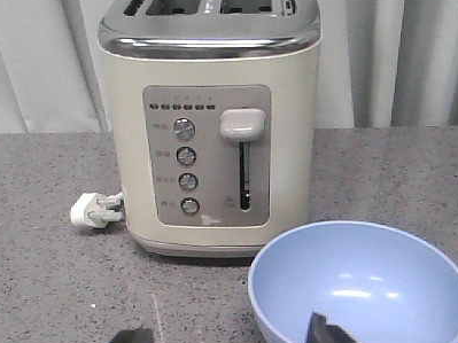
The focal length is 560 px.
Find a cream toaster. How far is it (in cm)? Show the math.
Pixel: (209, 75)
Endpoints: (111, 119), (312, 119)
Span in the image = 312 - 111 = 201 px
Actual span ≈ 13.6 cm
Distance from the camera = focal length * actual span / span in the image = 560 * 13.6 / 201 = 37.9 cm
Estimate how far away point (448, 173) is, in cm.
54.8
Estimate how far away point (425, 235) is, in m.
0.470
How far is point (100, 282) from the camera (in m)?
0.435
